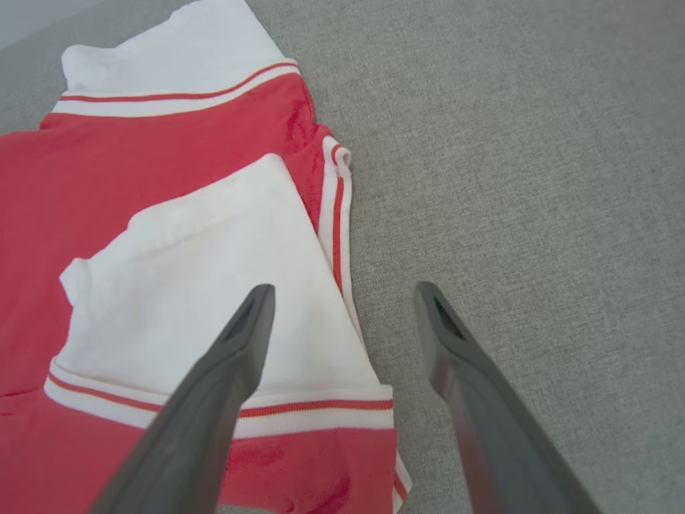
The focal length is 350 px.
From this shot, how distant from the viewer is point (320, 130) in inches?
7.32

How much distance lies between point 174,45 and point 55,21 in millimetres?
161

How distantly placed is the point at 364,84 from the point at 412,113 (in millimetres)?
33

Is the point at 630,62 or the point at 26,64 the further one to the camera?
the point at 26,64

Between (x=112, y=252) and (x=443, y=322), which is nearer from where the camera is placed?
(x=443, y=322)

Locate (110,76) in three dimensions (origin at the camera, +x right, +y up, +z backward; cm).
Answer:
(-15.5, 12.1, -24.5)

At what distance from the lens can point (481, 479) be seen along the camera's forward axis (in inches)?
2.40

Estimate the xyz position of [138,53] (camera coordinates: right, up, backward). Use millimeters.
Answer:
(-139, 138, -250)

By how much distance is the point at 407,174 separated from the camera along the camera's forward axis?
17.3cm

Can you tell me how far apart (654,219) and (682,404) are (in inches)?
3.09

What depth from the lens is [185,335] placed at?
6.08 inches

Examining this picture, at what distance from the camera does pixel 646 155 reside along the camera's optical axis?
157 mm

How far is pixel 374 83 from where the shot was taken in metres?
0.20

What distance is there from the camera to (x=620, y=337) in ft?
0.45

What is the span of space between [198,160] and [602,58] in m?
0.22

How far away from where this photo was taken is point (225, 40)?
23.4cm

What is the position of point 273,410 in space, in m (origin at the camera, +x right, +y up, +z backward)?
(-0.028, -0.061, -0.137)

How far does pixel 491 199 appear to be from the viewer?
0.16 metres

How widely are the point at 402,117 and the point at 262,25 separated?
0.399 ft

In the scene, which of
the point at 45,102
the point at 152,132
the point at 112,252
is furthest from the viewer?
the point at 45,102

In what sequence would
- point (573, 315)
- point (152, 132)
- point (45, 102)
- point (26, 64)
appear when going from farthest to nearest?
point (26, 64)
point (45, 102)
point (152, 132)
point (573, 315)

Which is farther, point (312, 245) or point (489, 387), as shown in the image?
point (312, 245)

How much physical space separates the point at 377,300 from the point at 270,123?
0.370 feet
